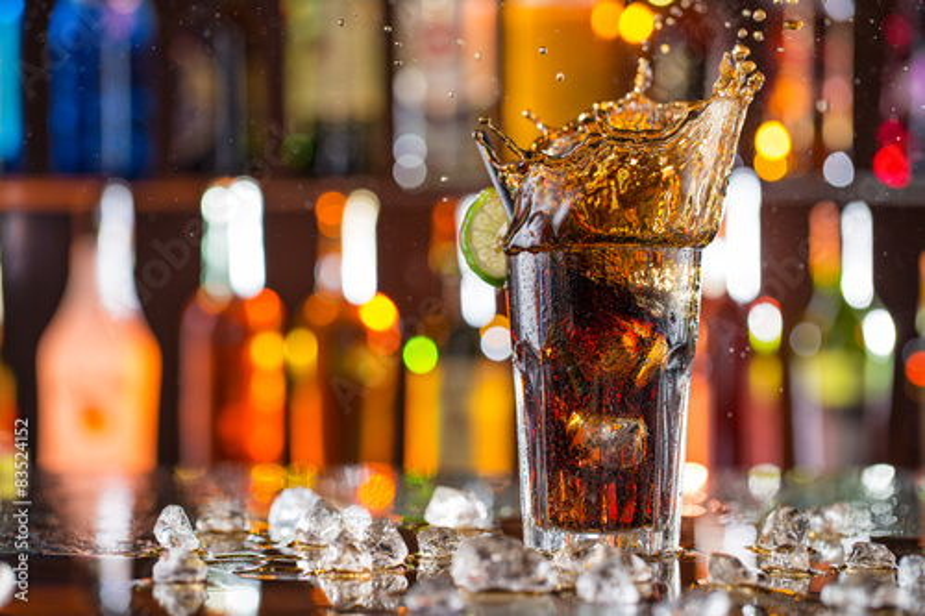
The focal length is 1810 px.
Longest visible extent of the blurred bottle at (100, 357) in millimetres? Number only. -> 262
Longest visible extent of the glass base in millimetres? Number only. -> 69
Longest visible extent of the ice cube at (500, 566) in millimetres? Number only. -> 40
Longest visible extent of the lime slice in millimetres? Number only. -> 47
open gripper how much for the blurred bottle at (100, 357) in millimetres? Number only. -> 111
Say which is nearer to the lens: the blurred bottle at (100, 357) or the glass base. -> glass base
